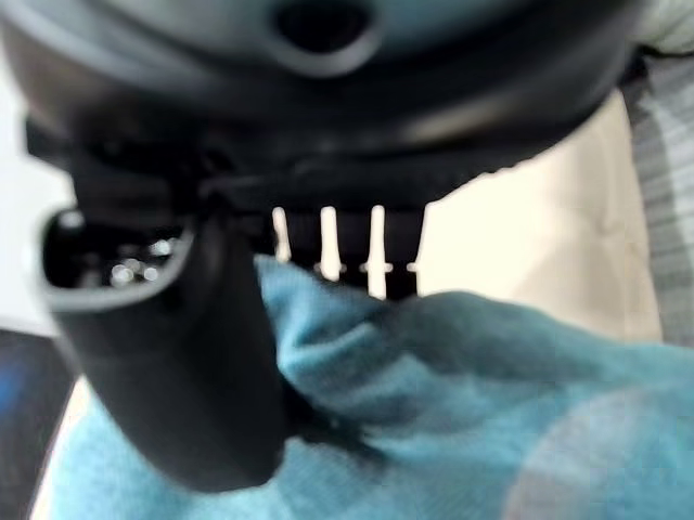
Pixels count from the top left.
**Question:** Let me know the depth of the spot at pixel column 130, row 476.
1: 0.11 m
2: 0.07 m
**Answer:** 1: 0.11 m

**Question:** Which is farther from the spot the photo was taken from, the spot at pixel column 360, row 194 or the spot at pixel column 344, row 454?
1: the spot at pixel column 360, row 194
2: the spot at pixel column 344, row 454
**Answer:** 2: the spot at pixel column 344, row 454

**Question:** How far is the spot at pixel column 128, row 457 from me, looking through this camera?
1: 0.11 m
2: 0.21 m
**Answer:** 1: 0.11 m

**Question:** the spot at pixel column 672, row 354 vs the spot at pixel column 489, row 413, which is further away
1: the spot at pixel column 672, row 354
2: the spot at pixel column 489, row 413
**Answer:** 1: the spot at pixel column 672, row 354

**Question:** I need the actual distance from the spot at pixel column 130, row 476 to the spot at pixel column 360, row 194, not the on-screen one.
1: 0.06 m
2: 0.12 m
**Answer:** 2: 0.12 m

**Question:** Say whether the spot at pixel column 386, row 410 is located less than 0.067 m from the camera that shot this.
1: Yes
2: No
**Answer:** 2: No

